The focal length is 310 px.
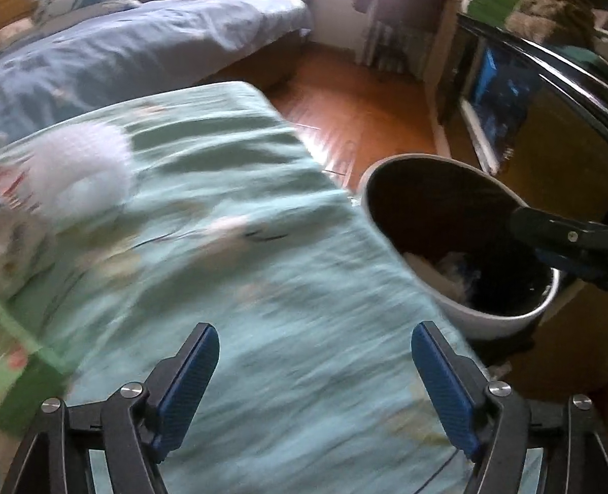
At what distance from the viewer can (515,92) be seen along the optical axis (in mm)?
565

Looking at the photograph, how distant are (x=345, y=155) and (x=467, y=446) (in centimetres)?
116.7

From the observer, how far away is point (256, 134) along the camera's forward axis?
10.00 inches

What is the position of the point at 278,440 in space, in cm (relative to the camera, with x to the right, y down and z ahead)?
(-1.1, 8.0, 11.3)

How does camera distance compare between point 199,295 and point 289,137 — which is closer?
point 199,295

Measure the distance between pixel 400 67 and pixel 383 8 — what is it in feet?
1.82

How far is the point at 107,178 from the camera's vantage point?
0.17m

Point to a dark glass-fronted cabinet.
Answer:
(538, 99)

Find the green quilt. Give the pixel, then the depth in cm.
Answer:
[229, 252], 17.3 cm

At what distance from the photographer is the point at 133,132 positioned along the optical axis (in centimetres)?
25.2

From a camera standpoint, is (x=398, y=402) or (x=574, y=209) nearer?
(x=398, y=402)

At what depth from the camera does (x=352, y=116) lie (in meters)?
1.40

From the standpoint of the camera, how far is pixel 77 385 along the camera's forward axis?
0.11 meters

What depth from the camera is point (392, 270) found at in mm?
179

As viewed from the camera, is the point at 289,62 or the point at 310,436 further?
the point at 289,62

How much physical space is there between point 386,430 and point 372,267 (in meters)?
0.09

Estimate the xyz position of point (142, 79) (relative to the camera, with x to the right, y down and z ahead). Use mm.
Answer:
(-356, -364, 549)

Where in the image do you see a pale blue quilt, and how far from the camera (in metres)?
(107, 54), 0.442 metres

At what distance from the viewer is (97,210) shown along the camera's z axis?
0.18 meters

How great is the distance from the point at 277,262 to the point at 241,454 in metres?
0.10
